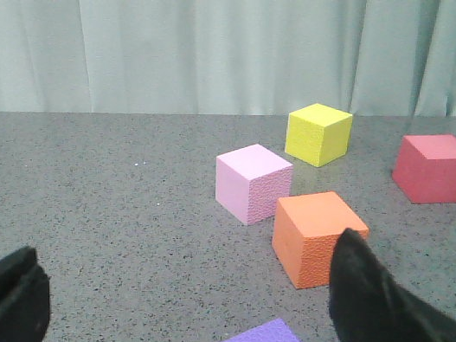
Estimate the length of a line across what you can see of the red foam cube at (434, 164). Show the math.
Physical size ≈ 8.1 cm
Endpoints: (434, 135), (434, 202)
Size in pixels = 202 - 135 = 67 px
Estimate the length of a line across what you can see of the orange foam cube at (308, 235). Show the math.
Physical size ≈ 8.2 cm
Endpoints: (281, 263), (343, 201)
Size in pixels = sqrt((343 - 281)^2 + (263 - 201)^2) = 88 px
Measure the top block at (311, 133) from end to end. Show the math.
Physical size ≈ 8.6 cm
Endpoints: (287, 129), (348, 141)
Size in pixels = sqrt((348 - 287)^2 + (141 - 129)^2) = 62 px
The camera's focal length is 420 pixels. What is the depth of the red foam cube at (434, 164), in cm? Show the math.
Distance = focal length * physical size / size in pixels = 420 * 8.1 / 67 = 50.8 cm
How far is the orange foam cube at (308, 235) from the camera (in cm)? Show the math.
Distance = focal length * physical size / size in pixels = 420 * 8.2 / 88 = 39.1 cm
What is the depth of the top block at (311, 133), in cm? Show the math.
Distance = focal length * physical size / size in pixels = 420 * 8.6 / 62 = 58.3 cm
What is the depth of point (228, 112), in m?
0.739
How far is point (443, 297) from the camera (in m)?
0.377
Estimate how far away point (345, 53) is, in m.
0.679
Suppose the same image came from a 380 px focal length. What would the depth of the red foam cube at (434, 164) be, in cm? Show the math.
Distance = focal length * physical size / size in pixels = 380 * 8.1 / 67 = 45.9 cm
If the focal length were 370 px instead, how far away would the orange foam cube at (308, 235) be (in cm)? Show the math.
Distance = focal length * physical size / size in pixels = 370 * 8.2 / 88 = 34.5 cm
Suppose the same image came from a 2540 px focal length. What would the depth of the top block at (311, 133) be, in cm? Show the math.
Distance = focal length * physical size / size in pixels = 2540 * 8.6 / 62 = 352.3 cm
